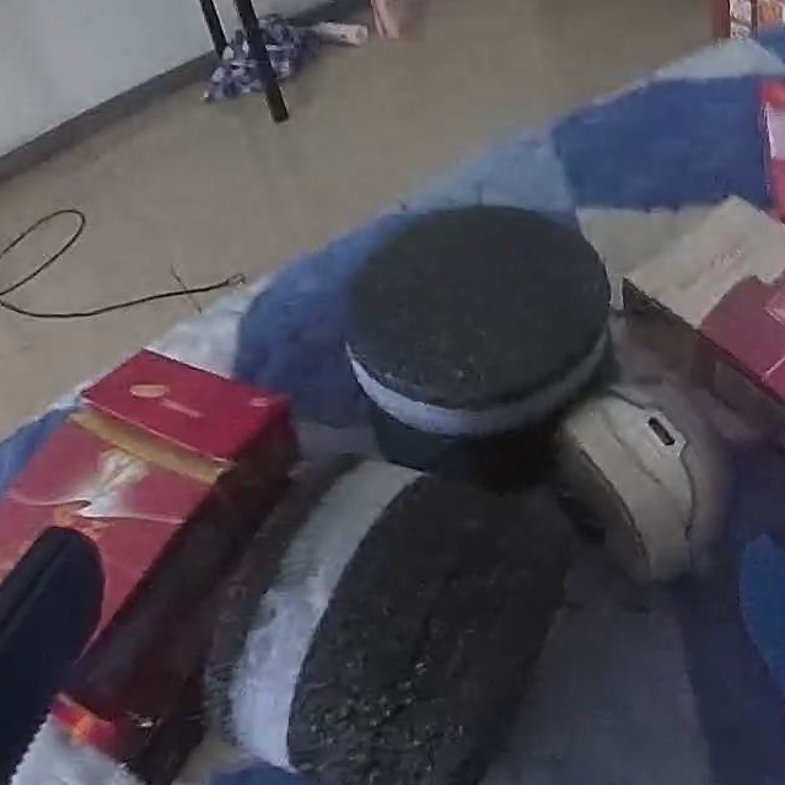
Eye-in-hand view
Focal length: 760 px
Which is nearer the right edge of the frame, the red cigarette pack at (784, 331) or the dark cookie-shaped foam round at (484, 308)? The red cigarette pack.
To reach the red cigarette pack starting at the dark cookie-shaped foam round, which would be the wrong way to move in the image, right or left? Left.
